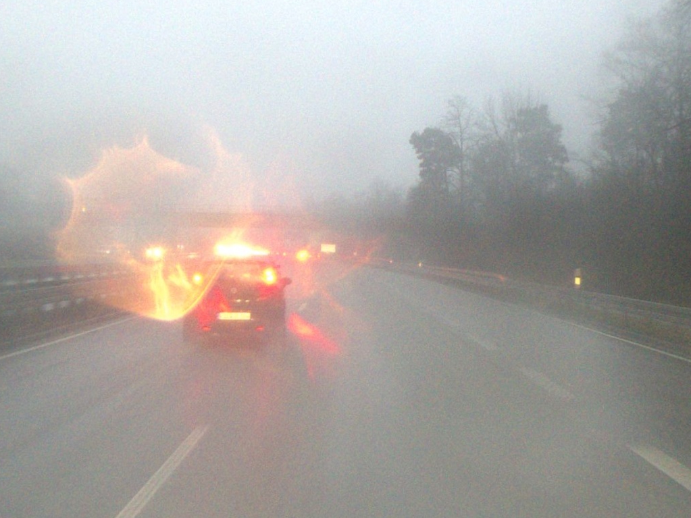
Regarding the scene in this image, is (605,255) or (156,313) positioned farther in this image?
(605,255)

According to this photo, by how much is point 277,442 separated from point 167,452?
1052 millimetres

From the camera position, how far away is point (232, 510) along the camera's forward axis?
6.55 m

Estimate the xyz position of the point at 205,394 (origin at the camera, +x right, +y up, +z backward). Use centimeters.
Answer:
(-208, -191, -1625)

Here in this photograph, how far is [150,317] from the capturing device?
52.6 feet

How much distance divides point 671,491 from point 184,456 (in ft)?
11.5

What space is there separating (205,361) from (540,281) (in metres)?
16.4

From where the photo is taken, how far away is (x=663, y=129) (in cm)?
4000

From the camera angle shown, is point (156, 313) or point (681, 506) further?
point (156, 313)

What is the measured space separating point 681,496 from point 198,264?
10.3m

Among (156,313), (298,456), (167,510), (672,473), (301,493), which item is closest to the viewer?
(167,510)

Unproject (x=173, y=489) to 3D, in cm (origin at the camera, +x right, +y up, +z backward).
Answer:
(-111, -142, -709)

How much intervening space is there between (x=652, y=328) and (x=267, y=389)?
10.8m

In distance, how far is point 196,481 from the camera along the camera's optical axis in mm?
7437

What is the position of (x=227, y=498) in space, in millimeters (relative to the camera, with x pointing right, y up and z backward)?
(-737, -1419, -6832)

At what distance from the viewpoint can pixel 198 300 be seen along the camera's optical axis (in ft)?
53.4

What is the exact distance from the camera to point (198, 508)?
6.63 metres

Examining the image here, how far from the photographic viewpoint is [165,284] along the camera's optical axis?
53.1 ft

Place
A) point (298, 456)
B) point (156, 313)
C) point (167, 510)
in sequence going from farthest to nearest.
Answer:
1. point (156, 313)
2. point (298, 456)
3. point (167, 510)

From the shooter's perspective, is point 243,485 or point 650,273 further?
point 650,273

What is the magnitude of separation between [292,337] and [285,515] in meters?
9.81

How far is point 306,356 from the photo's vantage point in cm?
1636

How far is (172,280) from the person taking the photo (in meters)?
16.2
